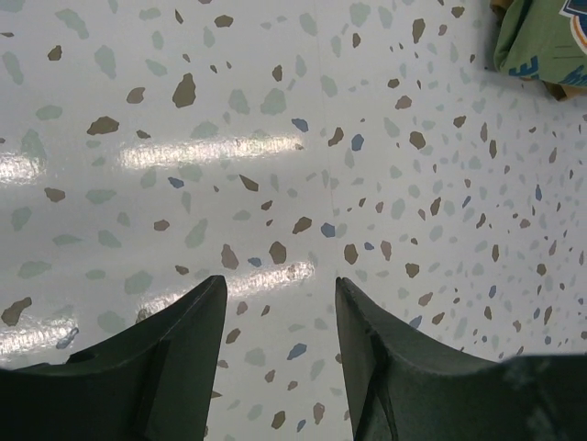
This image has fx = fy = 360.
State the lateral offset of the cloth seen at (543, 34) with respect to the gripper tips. The TCP must translate sideways to align with the cloth, by 23.8cm to the right.
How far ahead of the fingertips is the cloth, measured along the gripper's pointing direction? Along where the gripper points, the separation between its tips and the cloth is 27.0cm.
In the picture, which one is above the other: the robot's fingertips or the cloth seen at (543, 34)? In the picture, the cloth seen at (543, 34) is above the robot's fingertips.
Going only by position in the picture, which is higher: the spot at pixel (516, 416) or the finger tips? In the picture, the finger tips appear higher than the spot at pixel (516, 416).
